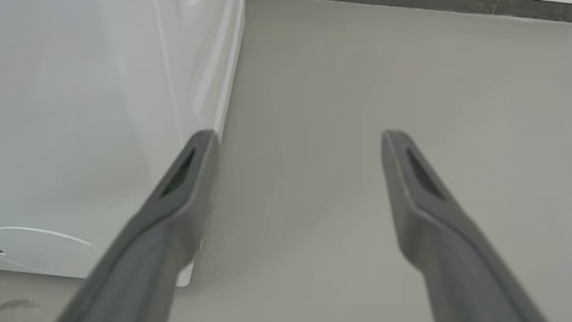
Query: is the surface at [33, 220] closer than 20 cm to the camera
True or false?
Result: False
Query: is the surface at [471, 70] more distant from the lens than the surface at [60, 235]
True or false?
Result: True
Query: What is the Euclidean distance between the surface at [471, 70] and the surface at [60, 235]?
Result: ~65.4 cm
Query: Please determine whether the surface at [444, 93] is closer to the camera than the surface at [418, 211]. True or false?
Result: False
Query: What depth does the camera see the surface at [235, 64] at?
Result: 64.9 cm from the camera.
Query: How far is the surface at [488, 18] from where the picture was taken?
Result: The surface at [488, 18] sits about 79.5 cm away.
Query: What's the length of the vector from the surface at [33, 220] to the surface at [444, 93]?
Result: Somewhere around 58.4 cm.
